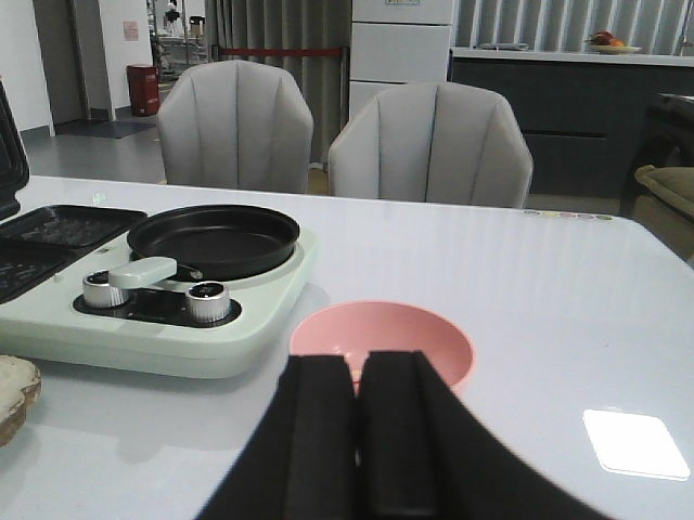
> Hey, which is nearer the camera, the surface at (x=346, y=281) or the surface at (x=188, y=408)?
surface at (x=188, y=408)
> Ranking the surface at (x=265, y=455) and the surface at (x=680, y=210) by distance from the camera, which comes out farther?
surface at (x=680, y=210)
> Which is farther away in this picture, the surface at (x=650, y=135) or the surface at (x=239, y=211)?
surface at (x=650, y=135)
